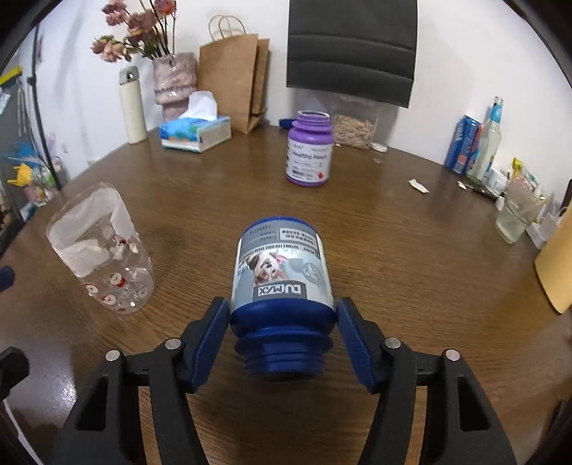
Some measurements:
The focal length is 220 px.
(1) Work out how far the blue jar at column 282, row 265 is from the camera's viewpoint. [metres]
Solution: ~0.116m
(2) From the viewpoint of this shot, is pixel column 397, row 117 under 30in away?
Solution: yes
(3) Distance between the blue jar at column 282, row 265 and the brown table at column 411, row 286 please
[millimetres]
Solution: ~145mm
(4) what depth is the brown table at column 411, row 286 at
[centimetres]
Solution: ~18.3cm
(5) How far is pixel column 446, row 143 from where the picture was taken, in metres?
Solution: ~0.424m
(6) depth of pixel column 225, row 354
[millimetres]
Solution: ~137mm
